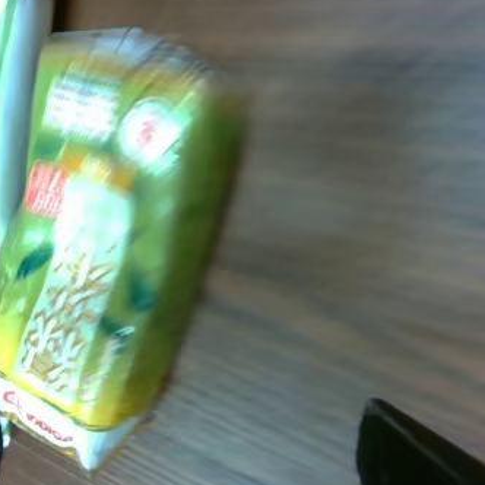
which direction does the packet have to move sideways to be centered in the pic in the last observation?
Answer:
right
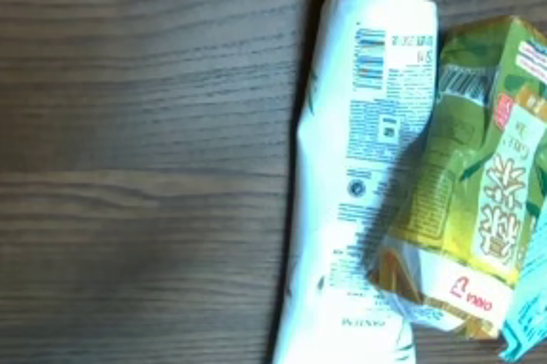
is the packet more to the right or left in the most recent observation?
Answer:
right
